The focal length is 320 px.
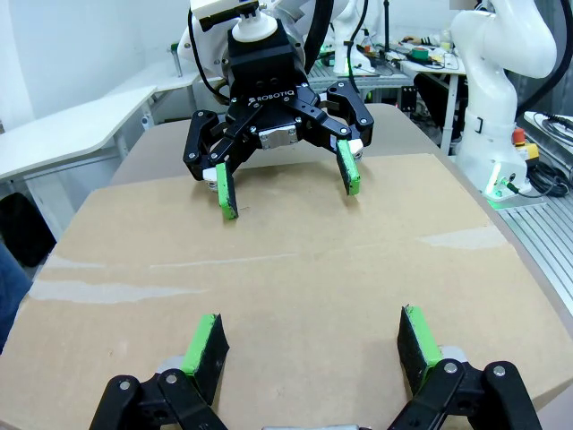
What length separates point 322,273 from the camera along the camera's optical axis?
0.17m

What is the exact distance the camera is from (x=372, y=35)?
79.98 inches

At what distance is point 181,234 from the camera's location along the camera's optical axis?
208 mm

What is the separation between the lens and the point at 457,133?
1964 millimetres

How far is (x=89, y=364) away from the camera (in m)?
0.13

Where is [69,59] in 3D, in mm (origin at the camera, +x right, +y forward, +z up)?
(-1429, 1507, 1097)

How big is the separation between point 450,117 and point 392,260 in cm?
193.5

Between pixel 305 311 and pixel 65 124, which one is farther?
pixel 65 124

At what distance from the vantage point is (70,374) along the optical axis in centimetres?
12.6

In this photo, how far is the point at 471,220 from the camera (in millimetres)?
199

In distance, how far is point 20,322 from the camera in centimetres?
14.9

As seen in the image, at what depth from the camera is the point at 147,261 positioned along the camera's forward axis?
0.622ft

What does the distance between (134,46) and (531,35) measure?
2.95m

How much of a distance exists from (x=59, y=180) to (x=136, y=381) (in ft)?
5.44

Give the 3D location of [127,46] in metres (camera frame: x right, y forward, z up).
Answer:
(-1.409, 2.189, 1.575)

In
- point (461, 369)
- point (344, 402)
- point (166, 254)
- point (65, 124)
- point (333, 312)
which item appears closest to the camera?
point (461, 369)

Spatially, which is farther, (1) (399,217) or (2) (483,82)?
(2) (483,82)

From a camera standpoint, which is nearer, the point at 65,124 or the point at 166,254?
the point at 166,254

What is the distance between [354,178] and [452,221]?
0.254 feet

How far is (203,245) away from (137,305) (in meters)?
0.06

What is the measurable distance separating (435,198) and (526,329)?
0.12m

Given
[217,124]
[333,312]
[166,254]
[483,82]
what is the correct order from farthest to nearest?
[483,82]
[217,124]
[166,254]
[333,312]

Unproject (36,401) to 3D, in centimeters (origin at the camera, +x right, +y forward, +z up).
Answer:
(-13.1, 11.0, -8.7)
